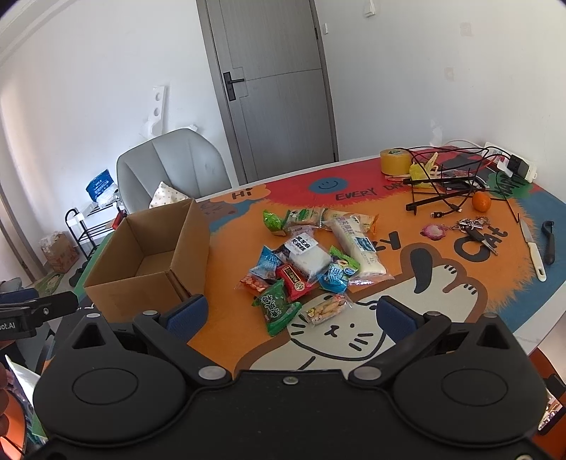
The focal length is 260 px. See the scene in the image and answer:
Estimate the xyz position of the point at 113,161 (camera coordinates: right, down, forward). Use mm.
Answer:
(-1493, -607, 1802)

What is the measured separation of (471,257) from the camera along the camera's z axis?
347mm

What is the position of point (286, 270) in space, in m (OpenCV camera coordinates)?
(-0.006, 0.053, 0.378)

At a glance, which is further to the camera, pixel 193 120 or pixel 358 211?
pixel 193 120

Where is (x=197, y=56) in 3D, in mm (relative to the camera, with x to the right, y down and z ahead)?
(-692, -1328, 1564)

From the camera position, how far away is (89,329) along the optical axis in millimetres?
66

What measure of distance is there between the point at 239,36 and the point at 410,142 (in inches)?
58.32

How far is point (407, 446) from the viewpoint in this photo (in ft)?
0.11

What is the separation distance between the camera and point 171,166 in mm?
1043

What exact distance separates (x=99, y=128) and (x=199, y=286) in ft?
7.02

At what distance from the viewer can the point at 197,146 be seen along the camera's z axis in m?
1.06

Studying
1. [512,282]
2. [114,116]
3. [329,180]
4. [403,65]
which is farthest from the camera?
[114,116]

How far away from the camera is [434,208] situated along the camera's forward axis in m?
0.47

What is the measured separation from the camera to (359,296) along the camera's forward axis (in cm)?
33.8

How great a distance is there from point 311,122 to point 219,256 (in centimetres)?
187.0

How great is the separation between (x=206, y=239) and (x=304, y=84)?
1.87 meters

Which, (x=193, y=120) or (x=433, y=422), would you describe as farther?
(x=193, y=120)

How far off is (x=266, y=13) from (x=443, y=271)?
211.5 cm

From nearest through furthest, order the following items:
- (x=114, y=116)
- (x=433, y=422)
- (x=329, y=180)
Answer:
1. (x=433, y=422)
2. (x=329, y=180)
3. (x=114, y=116)

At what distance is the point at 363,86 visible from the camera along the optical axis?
54.08 inches

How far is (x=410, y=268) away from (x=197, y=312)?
12.99 inches

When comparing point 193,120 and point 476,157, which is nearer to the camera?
point 476,157

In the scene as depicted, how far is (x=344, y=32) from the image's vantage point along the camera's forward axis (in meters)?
1.30
